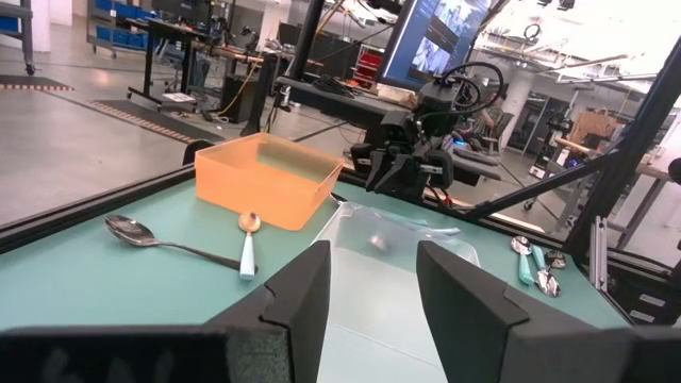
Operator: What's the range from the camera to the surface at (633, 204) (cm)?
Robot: approximately 298 cm
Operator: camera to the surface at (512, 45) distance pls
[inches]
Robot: approximately 164 in
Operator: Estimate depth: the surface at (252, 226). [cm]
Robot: approximately 47 cm
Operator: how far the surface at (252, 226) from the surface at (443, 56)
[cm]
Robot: approximately 84 cm
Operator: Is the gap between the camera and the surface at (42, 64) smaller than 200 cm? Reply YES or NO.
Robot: NO
